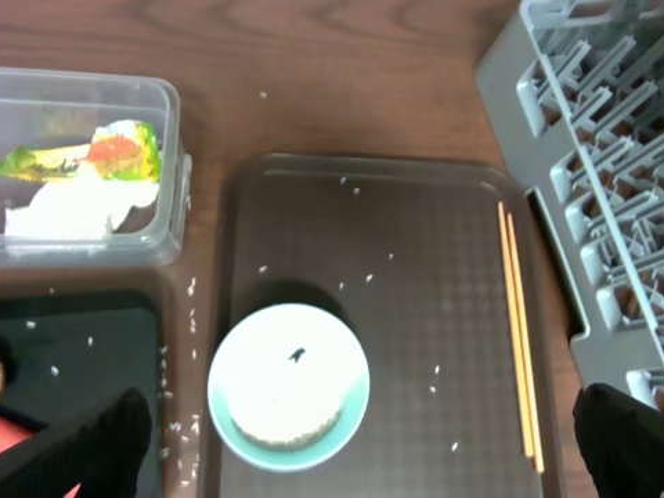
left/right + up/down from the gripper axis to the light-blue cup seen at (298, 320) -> 5.4 centimeters left, then 14.1 centimeters down
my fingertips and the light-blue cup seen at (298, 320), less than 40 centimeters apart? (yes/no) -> yes
